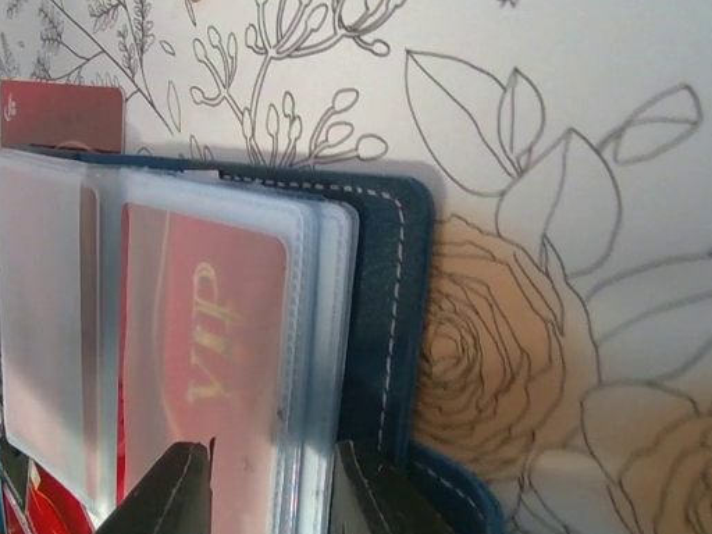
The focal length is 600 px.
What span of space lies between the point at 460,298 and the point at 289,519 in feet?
0.161

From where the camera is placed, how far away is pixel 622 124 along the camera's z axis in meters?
0.075

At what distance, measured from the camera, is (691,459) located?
0.075 meters

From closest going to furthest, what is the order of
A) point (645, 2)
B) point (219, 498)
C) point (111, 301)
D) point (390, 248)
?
point (645, 2), point (390, 248), point (219, 498), point (111, 301)

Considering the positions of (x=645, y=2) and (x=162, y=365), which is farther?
(x=162, y=365)

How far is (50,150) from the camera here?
15.9 cm

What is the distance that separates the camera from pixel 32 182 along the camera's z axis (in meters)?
0.150

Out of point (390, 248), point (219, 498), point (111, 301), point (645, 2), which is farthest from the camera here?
point (111, 301)

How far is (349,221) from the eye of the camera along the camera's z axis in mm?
92

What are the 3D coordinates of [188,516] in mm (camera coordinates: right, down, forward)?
(-22, 32, 75)

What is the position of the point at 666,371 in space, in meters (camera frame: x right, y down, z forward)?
(0.036, 0.012, 0.075)

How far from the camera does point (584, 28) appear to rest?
0.076m

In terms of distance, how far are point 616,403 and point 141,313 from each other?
3.60 inches

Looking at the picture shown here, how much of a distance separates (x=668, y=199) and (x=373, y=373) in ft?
0.152

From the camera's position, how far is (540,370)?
0.277 feet

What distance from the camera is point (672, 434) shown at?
2.97 inches

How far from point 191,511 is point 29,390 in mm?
119

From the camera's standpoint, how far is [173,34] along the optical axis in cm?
12.7

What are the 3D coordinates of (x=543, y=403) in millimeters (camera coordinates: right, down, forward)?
(25, 18, 85)

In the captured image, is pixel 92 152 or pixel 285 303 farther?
pixel 92 152

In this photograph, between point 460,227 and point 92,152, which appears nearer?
point 460,227

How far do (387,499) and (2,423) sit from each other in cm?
21.5
